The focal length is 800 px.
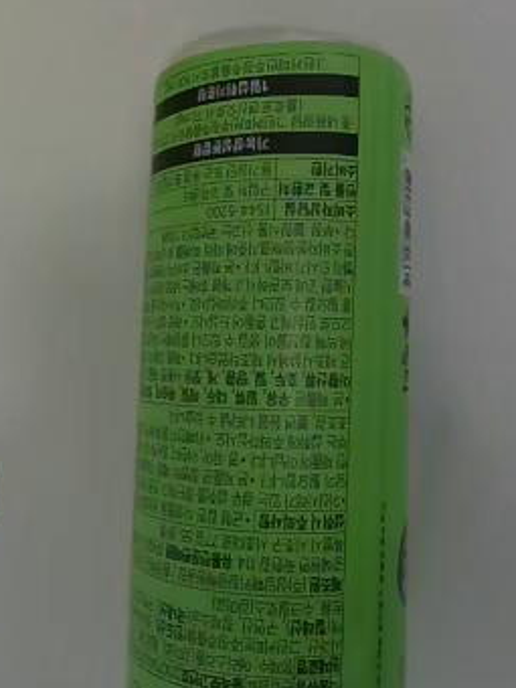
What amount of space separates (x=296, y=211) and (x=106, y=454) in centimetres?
10.4

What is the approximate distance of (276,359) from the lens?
6.43 inches

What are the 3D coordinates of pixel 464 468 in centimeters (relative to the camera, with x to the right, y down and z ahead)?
(5.4, 3.2, 21.3)

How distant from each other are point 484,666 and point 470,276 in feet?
0.328

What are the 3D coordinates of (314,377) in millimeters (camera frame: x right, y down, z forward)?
(12, 6, 164)

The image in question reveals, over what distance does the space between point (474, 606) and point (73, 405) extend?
0.400 feet

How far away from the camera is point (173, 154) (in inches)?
6.84

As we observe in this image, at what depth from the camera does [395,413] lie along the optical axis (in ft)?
0.572

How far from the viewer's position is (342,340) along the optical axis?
16.5 cm

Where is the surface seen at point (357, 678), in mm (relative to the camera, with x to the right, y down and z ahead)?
(20, 66, 168)

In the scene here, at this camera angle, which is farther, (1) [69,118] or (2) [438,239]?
(1) [69,118]

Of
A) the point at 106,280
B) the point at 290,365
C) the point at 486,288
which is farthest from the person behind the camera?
the point at 106,280

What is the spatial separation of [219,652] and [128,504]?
0.074m

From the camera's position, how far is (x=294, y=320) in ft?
0.536

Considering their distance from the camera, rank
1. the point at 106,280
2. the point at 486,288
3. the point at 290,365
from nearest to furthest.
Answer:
1. the point at 290,365
2. the point at 486,288
3. the point at 106,280

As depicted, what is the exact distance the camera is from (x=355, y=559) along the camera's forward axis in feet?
0.548

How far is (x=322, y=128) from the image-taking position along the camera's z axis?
6.44 inches

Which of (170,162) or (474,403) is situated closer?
(170,162)

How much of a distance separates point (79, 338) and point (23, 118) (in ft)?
0.233

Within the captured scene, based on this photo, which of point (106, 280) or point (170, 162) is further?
point (106, 280)

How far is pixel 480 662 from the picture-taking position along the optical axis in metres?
0.212

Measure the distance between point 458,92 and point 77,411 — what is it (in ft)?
0.465

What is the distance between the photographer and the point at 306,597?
16.4 cm
